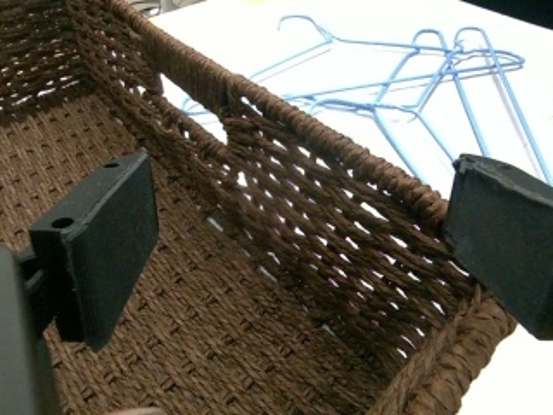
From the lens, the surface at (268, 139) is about 18.3 centimeters away.
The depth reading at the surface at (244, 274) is 23.5 centimeters.
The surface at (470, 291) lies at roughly 12.3 centimeters from the camera.
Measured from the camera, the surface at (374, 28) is 48.8 centimeters away.
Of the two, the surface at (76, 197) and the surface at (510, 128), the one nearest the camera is the surface at (76, 197).
